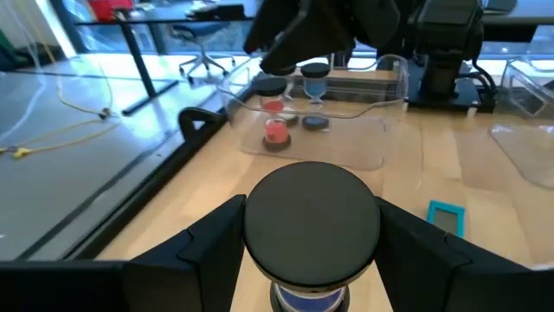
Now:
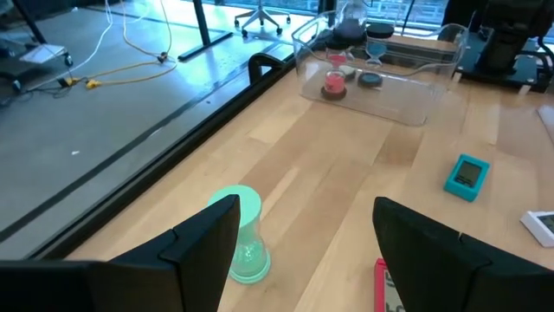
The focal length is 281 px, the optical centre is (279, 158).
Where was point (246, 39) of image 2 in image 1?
[193, 85]
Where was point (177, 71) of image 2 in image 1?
[121, 126]
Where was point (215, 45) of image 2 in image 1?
[161, 95]
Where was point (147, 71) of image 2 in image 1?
[87, 130]
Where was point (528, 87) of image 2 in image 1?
[475, 109]
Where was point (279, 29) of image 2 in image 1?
[225, 72]
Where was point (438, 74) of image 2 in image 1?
[387, 110]
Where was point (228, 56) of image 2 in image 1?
[177, 104]
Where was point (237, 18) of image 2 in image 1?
[181, 66]
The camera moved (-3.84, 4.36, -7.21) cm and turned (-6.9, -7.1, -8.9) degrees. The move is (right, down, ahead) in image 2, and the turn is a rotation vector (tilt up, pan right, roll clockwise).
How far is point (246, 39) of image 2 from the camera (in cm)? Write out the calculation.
Match in image 1: (193, 85)
Lens distortion: small
Corrected for the turn = (193, 85) rotated by (6.9, 7.1, 8.9) degrees = (242, 40)
Disparity in x = 242 − 246 = -4 px, too small to triangulate
Estimated depth ≈ 305.1 cm
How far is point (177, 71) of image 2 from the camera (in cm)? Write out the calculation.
Match in image 1: (121, 126)
Lens distortion: small
Corrected for the turn = (121, 126) rotated by (6.9, 7.1, 8.9) degrees = (170, 73)
Disparity in x = 170 − 177 = -7 px, too small to triangulate
Estimated depth ≈ 255.5 cm
